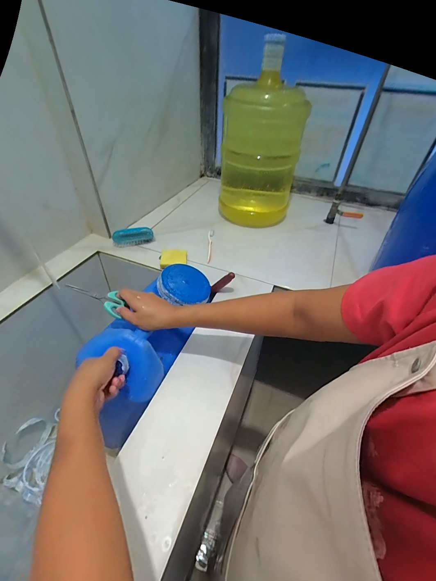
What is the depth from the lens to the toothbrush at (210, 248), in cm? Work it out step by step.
Opposite edges: (211, 229), (207, 263)
Actual span across the line of sight ≈ 10.8 cm
Span in pixels = sqrt((211 - 207)^2 + (263 - 229)^2) = 34 px
Focal length ≈ 250 px
Depth = focal length * actual span / span in pixels = 250 * 10.8 / 34 = 79.4 cm
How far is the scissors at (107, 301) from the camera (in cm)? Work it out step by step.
Opposite edges: (69, 284), (121, 318)
Actual span across the line of sight ≈ 11.5 cm
Span in pixels = sqrt((121 - 69)^2 + (318 - 284)^2) = 62 px
Depth = focal length * actual span / span in pixels = 250 * 11.5 / 62 = 46.4 cm
